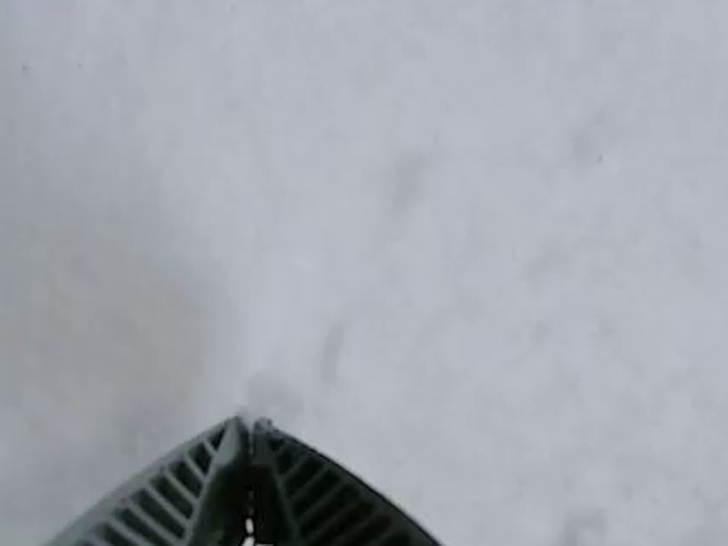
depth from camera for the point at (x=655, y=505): About 0.150 meters.
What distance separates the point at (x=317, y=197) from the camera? 0.144 meters from the camera.
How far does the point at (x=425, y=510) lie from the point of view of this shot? Roughly 0.148 meters from the viewpoint.
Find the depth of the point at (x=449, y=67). It's 0.144 meters away.
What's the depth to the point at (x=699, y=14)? About 0.145 meters from the camera.
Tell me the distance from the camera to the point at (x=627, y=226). It's about 0.147 meters away.
